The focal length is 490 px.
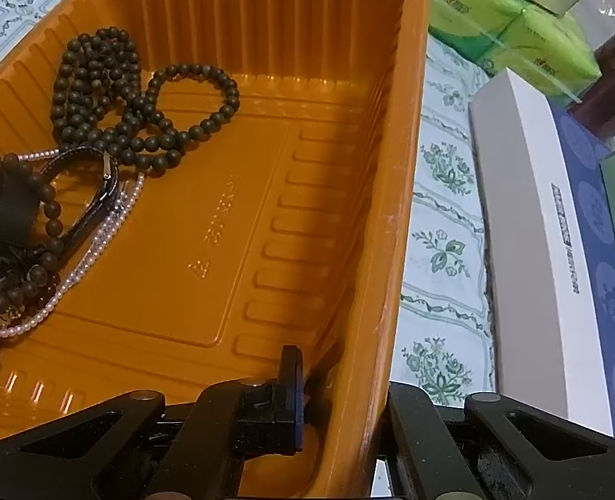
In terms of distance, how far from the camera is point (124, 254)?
0.676 ft

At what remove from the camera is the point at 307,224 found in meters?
0.211

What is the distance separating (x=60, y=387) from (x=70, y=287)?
1.74 inches

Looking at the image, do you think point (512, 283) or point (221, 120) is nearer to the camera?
point (221, 120)

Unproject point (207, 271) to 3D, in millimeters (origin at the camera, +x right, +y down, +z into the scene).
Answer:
(-41, 9, 201)

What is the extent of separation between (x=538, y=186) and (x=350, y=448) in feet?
1.022

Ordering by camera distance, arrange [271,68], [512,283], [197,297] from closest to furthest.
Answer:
[197,297], [271,68], [512,283]

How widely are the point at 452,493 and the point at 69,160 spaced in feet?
0.742

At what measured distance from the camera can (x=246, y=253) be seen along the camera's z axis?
20.4 cm

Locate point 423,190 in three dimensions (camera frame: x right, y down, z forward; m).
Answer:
(0.085, -0.044, 0.356)

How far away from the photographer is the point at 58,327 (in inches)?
7.39

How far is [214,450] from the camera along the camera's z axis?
0.231 feet

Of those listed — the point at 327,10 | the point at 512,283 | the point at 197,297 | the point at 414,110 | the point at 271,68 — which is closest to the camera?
the point at 414,110

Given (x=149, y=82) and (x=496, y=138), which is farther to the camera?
(x=496, y=138)

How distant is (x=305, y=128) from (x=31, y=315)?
15.8 cm

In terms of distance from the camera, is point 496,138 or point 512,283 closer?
point 512,283

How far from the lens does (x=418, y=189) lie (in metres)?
0.354

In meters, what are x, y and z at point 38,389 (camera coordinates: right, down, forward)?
(-0.108, 0.056, 0.174)

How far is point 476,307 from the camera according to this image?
0.331 m

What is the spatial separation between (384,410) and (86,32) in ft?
0.827

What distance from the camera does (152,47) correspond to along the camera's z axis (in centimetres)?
27.4

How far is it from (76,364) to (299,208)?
115 millimetres

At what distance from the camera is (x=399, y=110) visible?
15.3 centimetres
